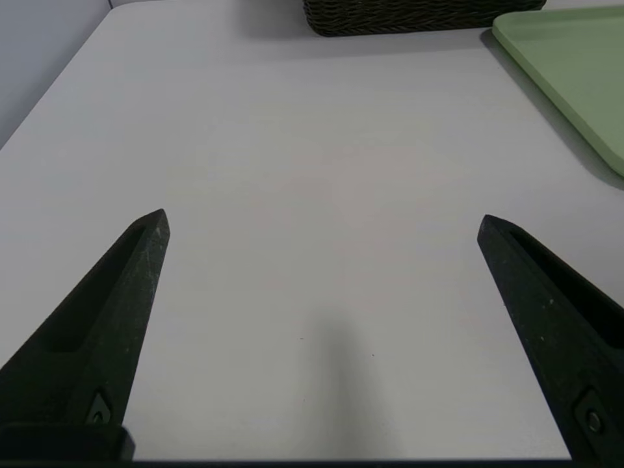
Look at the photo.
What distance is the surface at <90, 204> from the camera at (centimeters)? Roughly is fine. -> 26cm.
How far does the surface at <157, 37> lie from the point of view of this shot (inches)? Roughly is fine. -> 18in.
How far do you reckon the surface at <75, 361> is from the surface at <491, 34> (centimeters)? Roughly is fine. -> 47cm.
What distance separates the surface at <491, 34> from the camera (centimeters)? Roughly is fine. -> 42cm.
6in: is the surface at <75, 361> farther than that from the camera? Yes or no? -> No.
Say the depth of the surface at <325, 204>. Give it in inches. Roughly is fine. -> 10in.
